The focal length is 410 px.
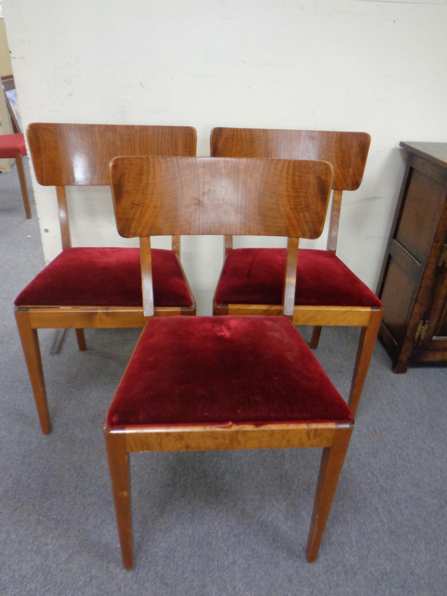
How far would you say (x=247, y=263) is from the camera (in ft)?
4.25

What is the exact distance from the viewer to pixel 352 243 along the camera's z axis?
178cm

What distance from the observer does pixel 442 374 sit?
1.63 m

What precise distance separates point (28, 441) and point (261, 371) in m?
0.83

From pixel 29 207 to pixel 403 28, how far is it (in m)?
2.49

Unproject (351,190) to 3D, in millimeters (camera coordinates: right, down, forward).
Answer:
(452, -379, 1454)

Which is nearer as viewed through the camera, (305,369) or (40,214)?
(305,369)

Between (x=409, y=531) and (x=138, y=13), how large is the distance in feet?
5.57

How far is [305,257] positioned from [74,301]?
2.43 ft

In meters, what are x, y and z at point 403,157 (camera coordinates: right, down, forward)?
(0.71, -0.55, 1.62)

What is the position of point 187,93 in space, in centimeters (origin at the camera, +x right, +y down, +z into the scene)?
(-13, -72, 146)

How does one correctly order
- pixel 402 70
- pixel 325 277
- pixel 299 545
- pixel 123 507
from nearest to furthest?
pixel 123 507 < pixel 299 545 < pixel 325 277 < pixel 402 70

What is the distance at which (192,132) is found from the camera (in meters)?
1.31

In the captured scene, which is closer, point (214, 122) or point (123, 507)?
point (123, 507)

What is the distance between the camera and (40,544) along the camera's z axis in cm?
97

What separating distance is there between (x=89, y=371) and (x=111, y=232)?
55 cm

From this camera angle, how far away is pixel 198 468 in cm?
118

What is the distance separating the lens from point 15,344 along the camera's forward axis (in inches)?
66.2

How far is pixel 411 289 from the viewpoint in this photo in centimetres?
152

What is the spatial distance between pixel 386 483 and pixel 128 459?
766mm

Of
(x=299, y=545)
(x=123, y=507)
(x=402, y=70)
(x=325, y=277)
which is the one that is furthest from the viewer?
(x=402, y=70)

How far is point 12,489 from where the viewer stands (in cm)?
110
